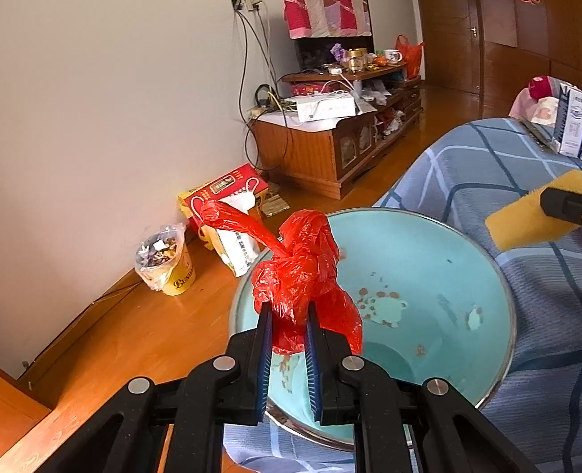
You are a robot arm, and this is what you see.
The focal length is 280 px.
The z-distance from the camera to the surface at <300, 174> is 137 centimeters.
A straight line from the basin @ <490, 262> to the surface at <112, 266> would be 126 centimeters long.
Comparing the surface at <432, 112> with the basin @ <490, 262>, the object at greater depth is the surface at <432, 112>.
